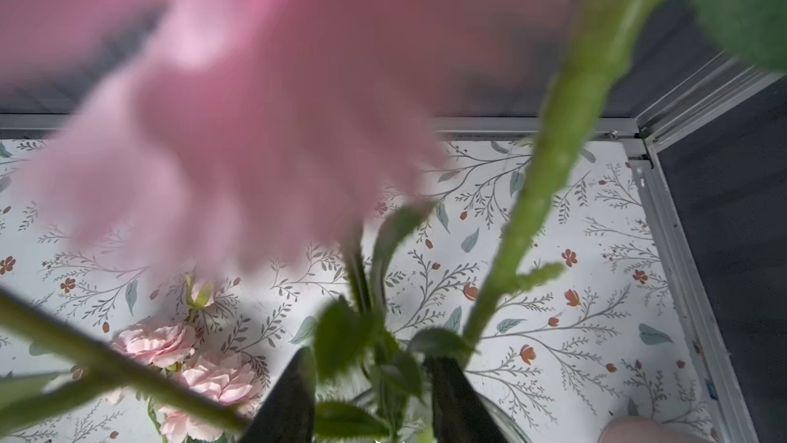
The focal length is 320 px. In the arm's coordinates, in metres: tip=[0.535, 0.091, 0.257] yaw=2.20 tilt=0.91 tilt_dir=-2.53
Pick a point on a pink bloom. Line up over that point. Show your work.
Pink bloom: at (220, 376)
Where the gripper would land: (373, 355)
Offset right in the picture ≈ -0.122 m
Offset up in the picture ≈ -0.015 m
Picture right, in the arm's axes = (cos(yaw), sin(yaw)) = (cos(2.20), sin(2.20)) = (-0.589, 0.808)
Picture up, in the arm's axes = (-sin(yaw), cos(yaw)) = (-0.808, -0.589)
Move = offset right × picture right + offset up × picture up = -0.122 × (-0.589, 0.808) + (-0.015) × (-0.808, -0.589) = (0.084, -0.090) m
New position = tip + move = (0.535, 0.091) + (0.084, -0.090) = (0.619, 0.001) m
Length of the move = √(0.084² + (-0.090)²) = 0.123 m
Lined up before moving (within 0.02 m)? 0.123 ≥ 0.02, so no
